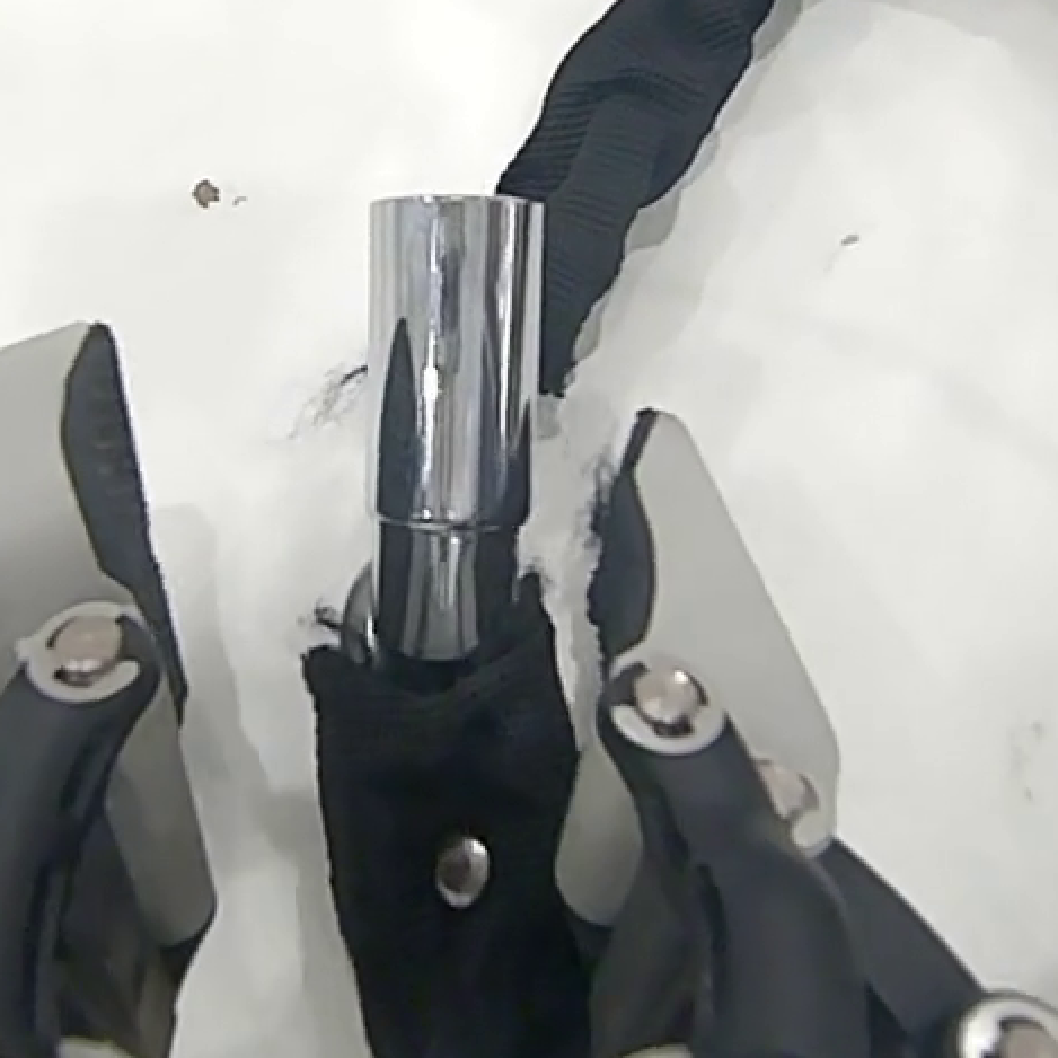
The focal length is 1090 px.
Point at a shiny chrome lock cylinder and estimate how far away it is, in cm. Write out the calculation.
Location: (456, 328)
Edge pixels: (455, 195), (455, 662)
Size in the image = 662 − 195 = 467 px
Actual size ≈ 4.6 cm
Distance = focal length × actual size / size in the image = 1090 × 4.6 / 467 = 10.7 cm
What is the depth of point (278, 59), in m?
0.18
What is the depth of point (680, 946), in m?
0.07
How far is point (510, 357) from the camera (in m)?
0.11
